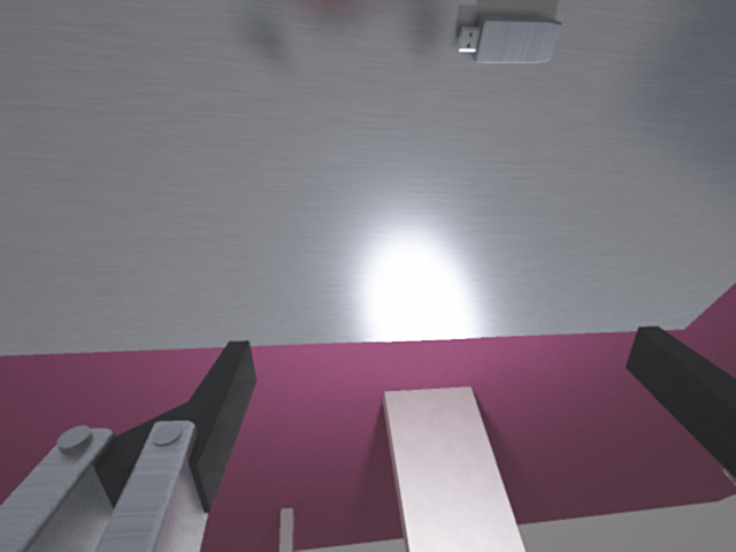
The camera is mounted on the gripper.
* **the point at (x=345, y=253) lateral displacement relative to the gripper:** 1in left.
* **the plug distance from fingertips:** 5in.
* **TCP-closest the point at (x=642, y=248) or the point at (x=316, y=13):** The point at (x=316, y=13).
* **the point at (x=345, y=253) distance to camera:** 9in.
